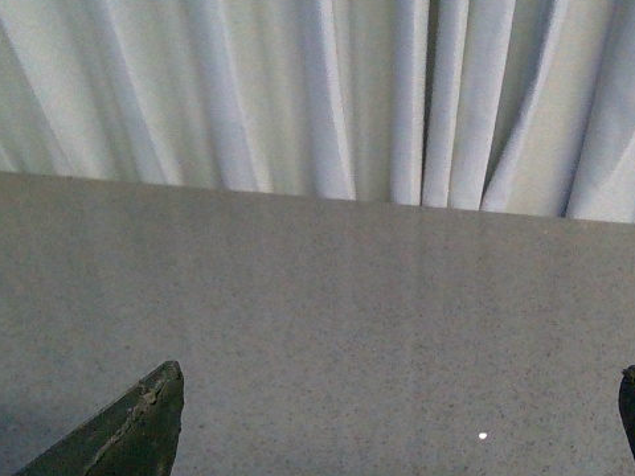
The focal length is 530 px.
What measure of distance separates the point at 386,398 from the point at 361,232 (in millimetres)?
270

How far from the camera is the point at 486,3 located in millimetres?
508

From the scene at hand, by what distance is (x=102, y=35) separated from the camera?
26.95 inches

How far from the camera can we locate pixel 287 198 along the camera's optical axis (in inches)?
28.62

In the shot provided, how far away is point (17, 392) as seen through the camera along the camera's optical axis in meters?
0.427

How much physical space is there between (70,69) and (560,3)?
0.616 meters

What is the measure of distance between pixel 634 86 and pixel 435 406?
378mm

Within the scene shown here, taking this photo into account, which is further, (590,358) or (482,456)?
(590,358)

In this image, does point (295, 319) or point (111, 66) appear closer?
point (295, 319)

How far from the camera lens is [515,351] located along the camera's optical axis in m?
0.427

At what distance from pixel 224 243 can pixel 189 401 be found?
0.247 meters

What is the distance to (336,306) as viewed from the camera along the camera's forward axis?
1.635ft

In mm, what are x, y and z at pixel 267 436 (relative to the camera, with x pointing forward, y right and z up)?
(367, -35, -140)

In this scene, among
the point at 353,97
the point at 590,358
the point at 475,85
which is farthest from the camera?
the point at 353,97

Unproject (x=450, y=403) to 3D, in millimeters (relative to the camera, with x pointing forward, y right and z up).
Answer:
(381, 99, -124)

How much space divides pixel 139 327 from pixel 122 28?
1.263 ft

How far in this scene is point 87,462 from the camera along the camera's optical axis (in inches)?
2.85

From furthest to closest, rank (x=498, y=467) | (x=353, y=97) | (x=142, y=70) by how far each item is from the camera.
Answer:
(x=142, y=70) → (x=353, y=97) → (x=498, y=467)

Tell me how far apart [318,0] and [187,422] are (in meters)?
0.432

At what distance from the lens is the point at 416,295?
0.505 meters

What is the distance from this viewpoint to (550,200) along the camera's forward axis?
0.622 m

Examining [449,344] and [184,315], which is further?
[184,315]

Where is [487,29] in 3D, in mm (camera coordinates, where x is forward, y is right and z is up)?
(521, 170, 208)
